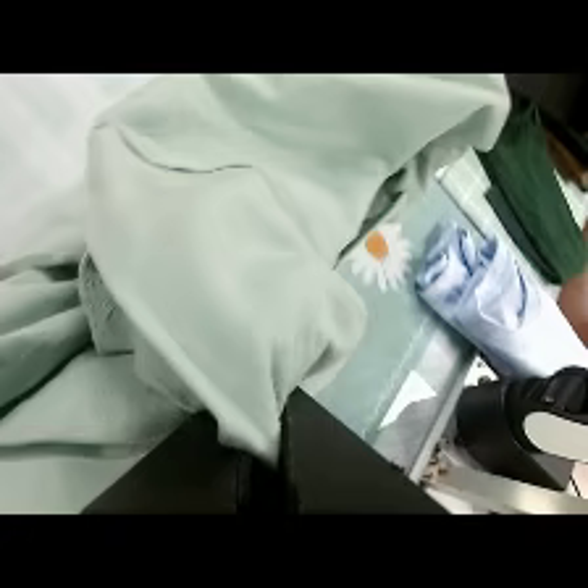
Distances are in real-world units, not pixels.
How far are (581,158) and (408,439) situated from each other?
2.311ft

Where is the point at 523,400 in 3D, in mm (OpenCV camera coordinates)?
(270, 104, 682)

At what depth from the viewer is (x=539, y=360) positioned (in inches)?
32.31

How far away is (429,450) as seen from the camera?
72.9 cm

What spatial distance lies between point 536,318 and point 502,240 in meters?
0.145

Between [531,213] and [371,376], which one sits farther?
[531,213]

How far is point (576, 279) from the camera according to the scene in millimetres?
1021

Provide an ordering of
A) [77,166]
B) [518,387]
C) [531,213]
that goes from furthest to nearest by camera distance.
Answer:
[531,213]
[518,387]
[77,166]

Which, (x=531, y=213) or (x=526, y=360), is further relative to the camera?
(x=531, y=213)

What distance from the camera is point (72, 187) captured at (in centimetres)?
57.8

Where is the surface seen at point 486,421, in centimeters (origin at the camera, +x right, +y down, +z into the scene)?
(24.4, 13.5, 72.4)

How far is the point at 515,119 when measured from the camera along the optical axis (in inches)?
41.44

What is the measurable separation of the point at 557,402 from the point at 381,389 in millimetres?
185

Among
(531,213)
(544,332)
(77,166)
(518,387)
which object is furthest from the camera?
(531,213)

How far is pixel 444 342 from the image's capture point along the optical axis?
0.802m

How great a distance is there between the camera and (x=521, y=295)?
86.2cm

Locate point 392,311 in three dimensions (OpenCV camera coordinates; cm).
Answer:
(14.4, 0.8, 76.9)

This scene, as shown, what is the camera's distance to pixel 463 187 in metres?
0.921

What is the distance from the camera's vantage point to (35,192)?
1.831 feet

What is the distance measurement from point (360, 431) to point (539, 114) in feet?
2.368

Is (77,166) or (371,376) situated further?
(371,376)

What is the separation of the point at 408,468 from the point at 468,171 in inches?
18.32
